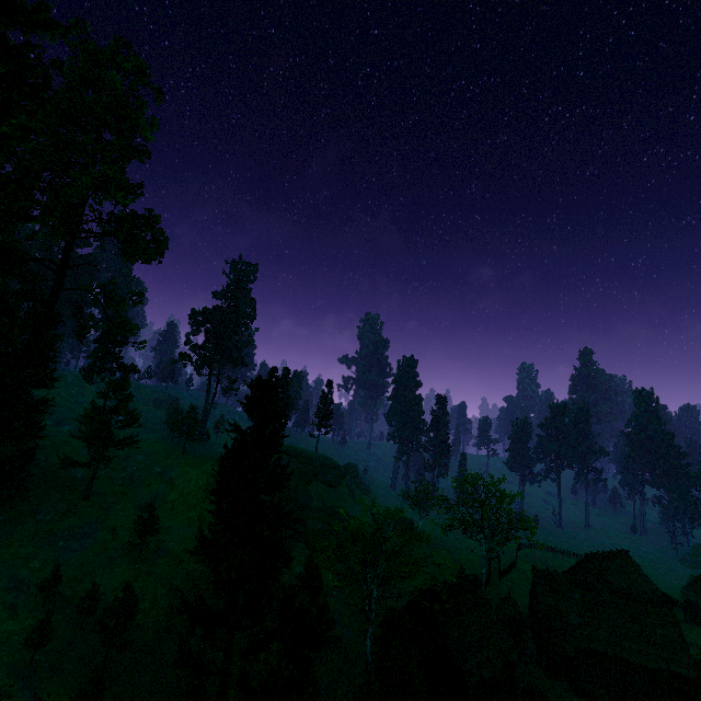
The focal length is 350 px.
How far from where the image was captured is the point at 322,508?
2389 inches

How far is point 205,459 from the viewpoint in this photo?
60.2 meters

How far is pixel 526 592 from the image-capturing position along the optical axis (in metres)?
54.2

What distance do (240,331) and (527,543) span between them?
77293mm

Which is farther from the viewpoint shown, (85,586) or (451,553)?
(451,553)

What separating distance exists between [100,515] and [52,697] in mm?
22877

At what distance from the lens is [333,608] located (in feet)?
134

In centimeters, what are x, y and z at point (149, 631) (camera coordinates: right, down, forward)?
(-1849, 2585, 3225)

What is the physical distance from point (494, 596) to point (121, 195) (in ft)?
226

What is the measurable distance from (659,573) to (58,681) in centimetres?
9980

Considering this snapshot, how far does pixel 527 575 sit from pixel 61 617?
6592 cm

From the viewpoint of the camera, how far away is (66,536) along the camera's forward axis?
129 feet

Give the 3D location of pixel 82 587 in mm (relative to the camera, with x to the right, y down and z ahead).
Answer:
(-26838, 23764, 35125)

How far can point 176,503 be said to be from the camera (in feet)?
172

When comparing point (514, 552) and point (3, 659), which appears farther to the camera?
point (514, 552)

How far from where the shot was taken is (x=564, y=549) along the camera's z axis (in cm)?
7556

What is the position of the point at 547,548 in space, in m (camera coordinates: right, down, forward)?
(40.28, 40.51, 71.81)

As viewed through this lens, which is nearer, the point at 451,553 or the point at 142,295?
the point at 142,295

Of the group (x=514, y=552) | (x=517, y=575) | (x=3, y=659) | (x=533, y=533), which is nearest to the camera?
(x=3, y=659)

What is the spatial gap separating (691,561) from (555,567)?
129 feet

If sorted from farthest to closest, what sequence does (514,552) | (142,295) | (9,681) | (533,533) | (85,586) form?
(514,552) → (142,295) → (533,533) → (85,586) → (9,681)

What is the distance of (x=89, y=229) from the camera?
48969mm

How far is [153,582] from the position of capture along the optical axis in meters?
37.5
